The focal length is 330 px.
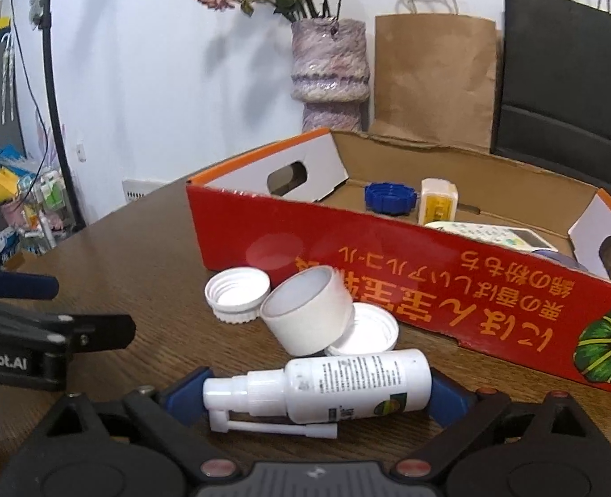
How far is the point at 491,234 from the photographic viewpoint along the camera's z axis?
24.1 cm

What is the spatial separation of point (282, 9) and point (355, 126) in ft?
0.808

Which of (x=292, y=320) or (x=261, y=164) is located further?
(x=261, y=164)

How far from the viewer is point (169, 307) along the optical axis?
21.1 cm

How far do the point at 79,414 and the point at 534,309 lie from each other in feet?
0.606

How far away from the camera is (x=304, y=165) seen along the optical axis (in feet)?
1.085

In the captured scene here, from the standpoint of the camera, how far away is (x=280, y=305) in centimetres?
18.0

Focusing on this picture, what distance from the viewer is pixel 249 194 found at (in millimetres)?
189

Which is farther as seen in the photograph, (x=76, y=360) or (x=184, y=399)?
(x=76, y=360)

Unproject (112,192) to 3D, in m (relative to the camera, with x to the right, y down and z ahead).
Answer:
(-0.806, -0.258, 1.213)

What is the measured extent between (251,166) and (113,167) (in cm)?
114.6

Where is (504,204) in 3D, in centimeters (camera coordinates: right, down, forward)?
(21.5, -5.4, 31.4)

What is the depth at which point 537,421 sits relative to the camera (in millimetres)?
59

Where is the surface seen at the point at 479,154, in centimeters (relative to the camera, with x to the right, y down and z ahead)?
(18.1, -10.5, 30.8)

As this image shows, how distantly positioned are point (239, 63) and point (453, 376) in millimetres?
753

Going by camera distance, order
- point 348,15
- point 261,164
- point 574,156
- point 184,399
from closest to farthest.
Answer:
point 184,399 → point 261,164 → point 574,156 → point 348,15

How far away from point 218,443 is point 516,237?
27.3 cm

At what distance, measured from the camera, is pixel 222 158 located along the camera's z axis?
0.827 meters

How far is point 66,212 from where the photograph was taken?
1.317 metres

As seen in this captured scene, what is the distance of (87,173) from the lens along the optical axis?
1265mm

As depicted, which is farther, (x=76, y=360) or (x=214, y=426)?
(x=76, y=360)

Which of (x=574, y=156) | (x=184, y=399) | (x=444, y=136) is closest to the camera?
(x=184, y=399)

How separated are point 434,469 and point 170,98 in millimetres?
995
